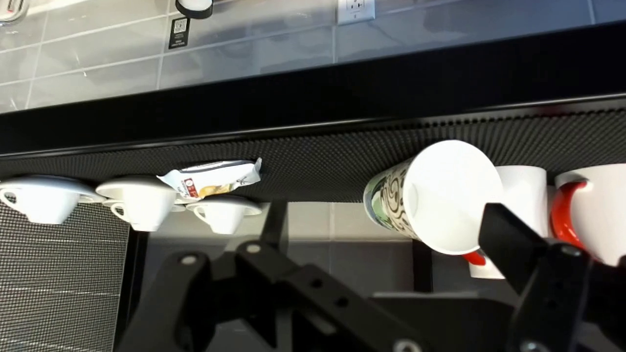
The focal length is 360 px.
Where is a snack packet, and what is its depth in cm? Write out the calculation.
Location: (215, 179)
Opposite edges: (172, 187), (259, 171)
Size in the image = sqrt((259 - 172)**2 + (187 - 171)**2) = 88 px
Real size ~ 8.7 cm
Depth = focal length * real size / size in the image = 360 * 8.7 / 88 = 35.6 cm
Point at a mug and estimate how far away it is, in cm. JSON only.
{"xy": [612, 210], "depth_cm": 33.1}
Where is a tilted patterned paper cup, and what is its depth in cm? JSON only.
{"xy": [386, 200], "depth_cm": 30.7}
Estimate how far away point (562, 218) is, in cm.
33.9
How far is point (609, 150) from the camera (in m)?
0.30
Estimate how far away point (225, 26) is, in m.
0.76
